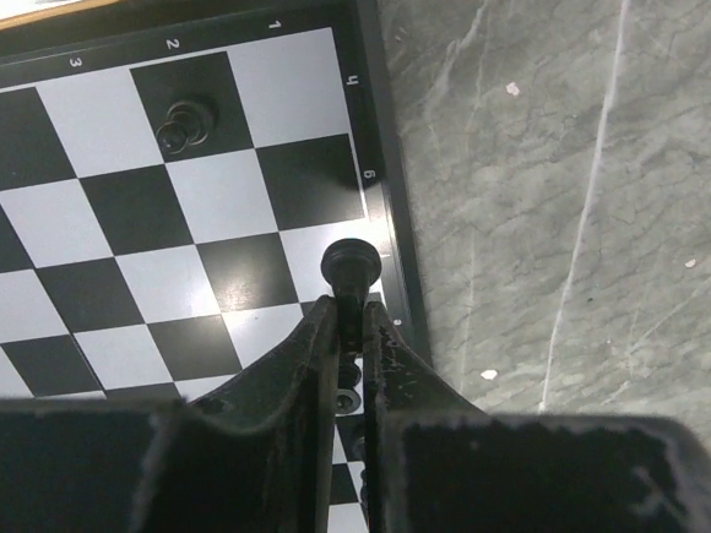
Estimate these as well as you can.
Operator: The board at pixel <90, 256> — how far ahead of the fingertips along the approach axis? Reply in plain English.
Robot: The remaining forward travel before the fingers are even with the board at pixel <90, 256> is 3.8 centimeters.
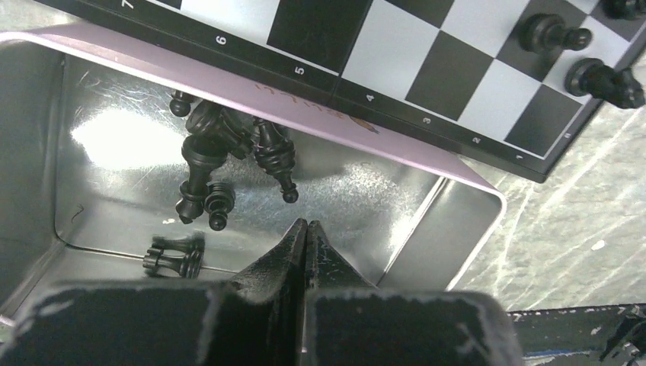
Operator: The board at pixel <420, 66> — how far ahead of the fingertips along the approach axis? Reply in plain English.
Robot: The remaining forward travel before the fingers are even with the board at pixel <420, 66> is 4.9 centimeters.
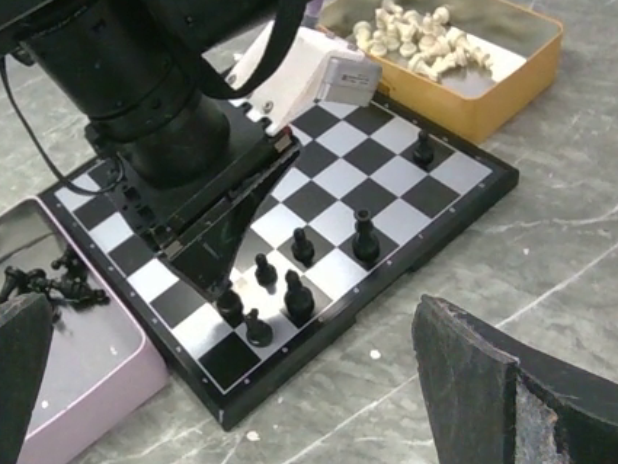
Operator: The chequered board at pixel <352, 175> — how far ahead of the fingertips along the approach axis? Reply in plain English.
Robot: The remaining forward travel before the fingers are even with the chequered board at pixel <352, 175> is 27.0 centimeters.
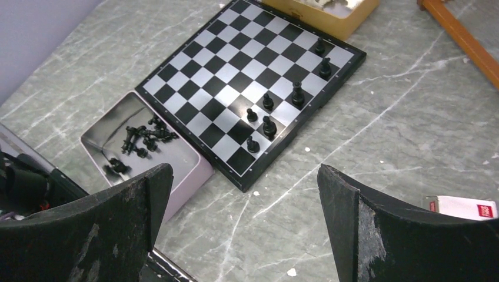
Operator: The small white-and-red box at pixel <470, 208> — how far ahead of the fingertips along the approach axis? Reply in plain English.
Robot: The remaining forward travel before the fingers are even with the small white-and-red box at pixel <470, 208> is 3.4 centimeters.
